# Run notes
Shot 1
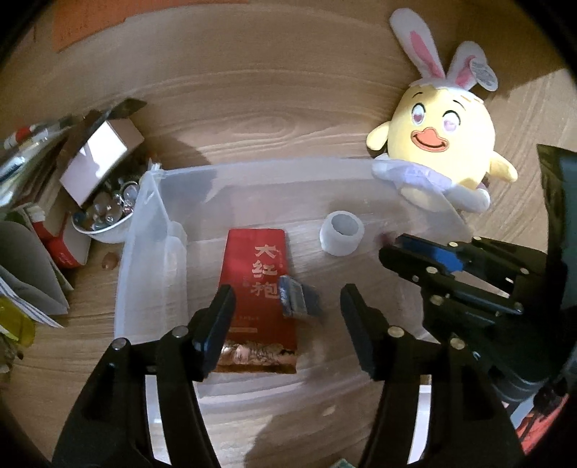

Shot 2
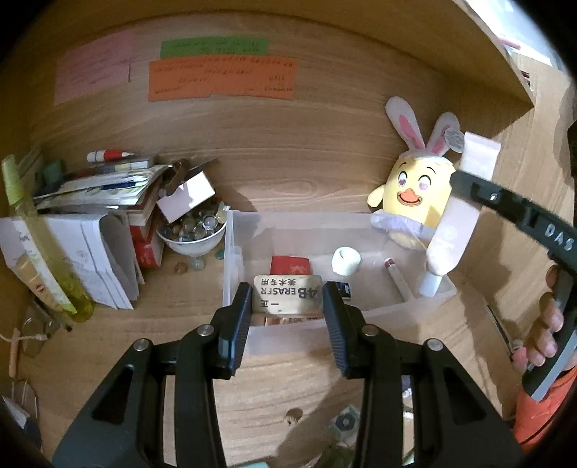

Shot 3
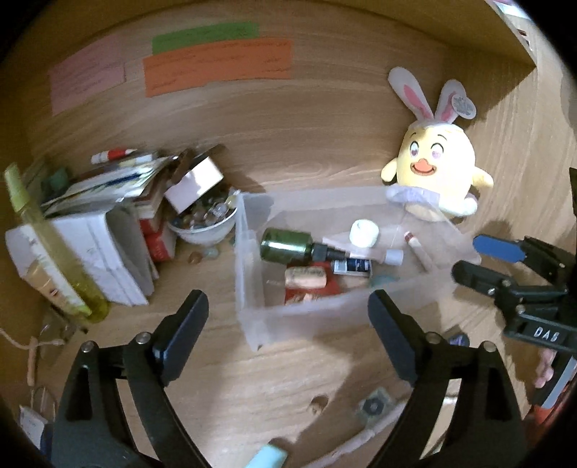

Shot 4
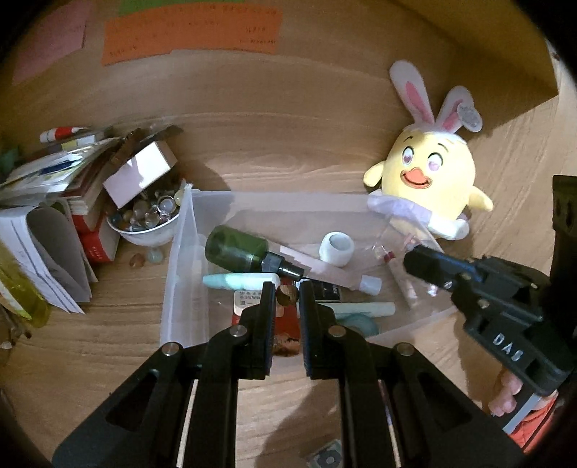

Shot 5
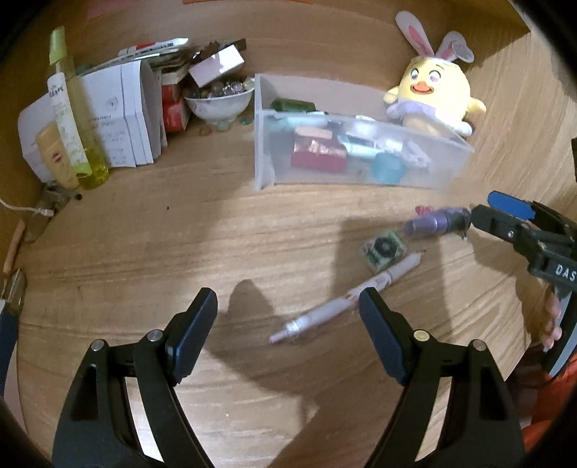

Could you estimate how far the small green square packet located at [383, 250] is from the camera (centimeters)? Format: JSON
{"estimate_cm": 15.7}
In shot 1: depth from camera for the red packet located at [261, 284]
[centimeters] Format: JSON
{"estimate_cm": 16.9}
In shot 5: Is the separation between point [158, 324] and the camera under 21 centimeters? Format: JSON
{"estimate": true}
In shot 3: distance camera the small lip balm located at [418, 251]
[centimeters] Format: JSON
{"estimate_cm": 27.9}
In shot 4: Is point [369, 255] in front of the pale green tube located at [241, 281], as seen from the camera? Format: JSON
{"estimate": false}
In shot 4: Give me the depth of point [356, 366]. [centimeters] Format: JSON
{"estimate_cm": 5.8}
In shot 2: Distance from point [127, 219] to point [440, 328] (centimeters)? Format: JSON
{"estimate_cm": 43.4}
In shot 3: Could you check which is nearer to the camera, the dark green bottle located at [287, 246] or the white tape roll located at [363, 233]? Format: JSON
{"estimate": "dark green bottle"}
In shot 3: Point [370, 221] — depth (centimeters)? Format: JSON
{"estimate_cm": 30.2}
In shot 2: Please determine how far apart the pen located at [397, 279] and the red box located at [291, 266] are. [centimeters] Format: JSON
{"estimate_cm": 16.2}
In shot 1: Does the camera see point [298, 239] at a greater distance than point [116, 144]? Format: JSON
{"estimate": true}
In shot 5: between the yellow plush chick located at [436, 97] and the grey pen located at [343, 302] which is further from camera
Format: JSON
{"estimate": "yellow plush chick"}
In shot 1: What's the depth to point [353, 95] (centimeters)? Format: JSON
{"estimate_cm": 24.2}
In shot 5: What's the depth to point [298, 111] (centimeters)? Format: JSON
{"estimate_cm": 24.7}
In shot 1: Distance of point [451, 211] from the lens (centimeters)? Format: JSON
{"estimate_cm": 16.5}
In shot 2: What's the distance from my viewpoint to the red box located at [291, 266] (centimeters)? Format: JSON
{"estimate_cm": 30.3}
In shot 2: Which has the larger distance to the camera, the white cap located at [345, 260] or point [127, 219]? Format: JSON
{"estimate": "white cap located at [345, 260]"}
